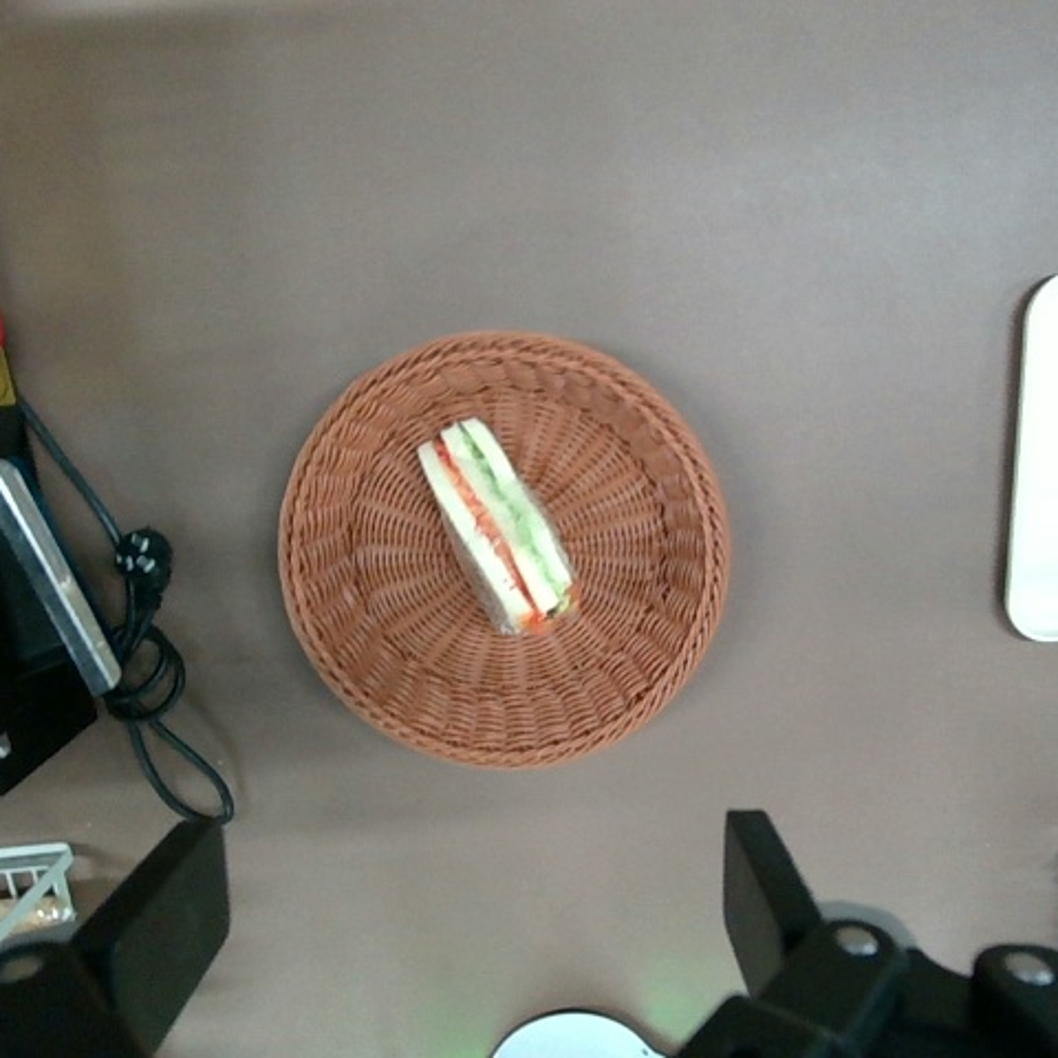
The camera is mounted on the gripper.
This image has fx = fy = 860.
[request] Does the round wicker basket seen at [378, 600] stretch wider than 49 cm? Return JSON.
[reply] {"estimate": false}
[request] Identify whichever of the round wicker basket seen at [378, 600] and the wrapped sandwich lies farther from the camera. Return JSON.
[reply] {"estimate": "round wicker basket"}
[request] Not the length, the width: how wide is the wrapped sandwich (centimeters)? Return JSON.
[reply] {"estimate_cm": 5.7}
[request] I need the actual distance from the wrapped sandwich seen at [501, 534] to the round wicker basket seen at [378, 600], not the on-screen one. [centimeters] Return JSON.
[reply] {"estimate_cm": 13.9}
